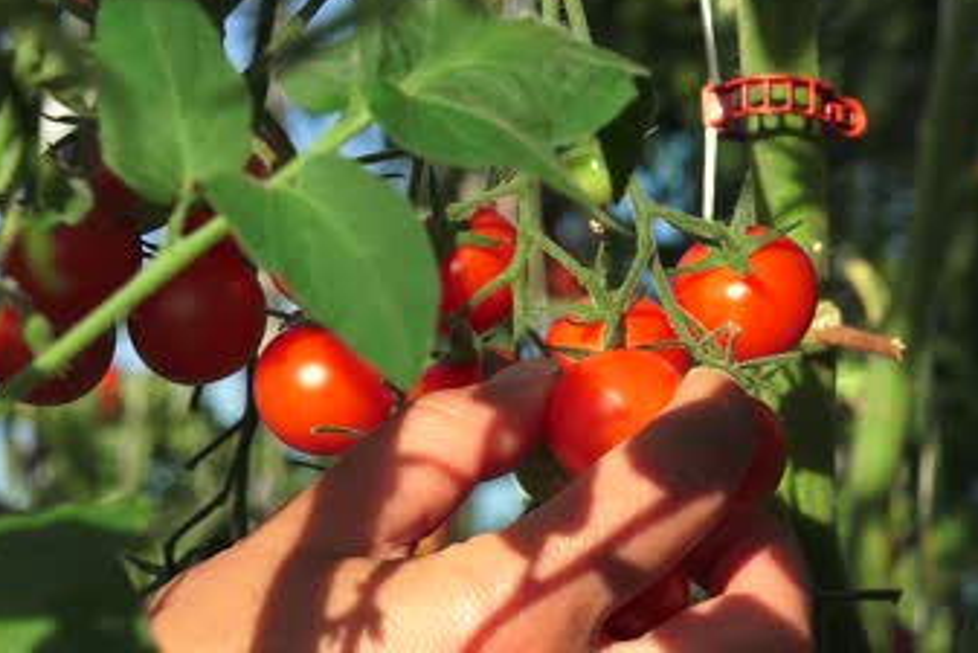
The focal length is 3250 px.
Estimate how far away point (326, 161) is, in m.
0.538
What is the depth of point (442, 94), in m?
0.545
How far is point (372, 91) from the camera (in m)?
0.542
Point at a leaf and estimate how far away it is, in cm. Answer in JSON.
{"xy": [489, 88], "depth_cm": 54.6}
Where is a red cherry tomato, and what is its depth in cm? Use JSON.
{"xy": [753, 297], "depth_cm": 73.7}
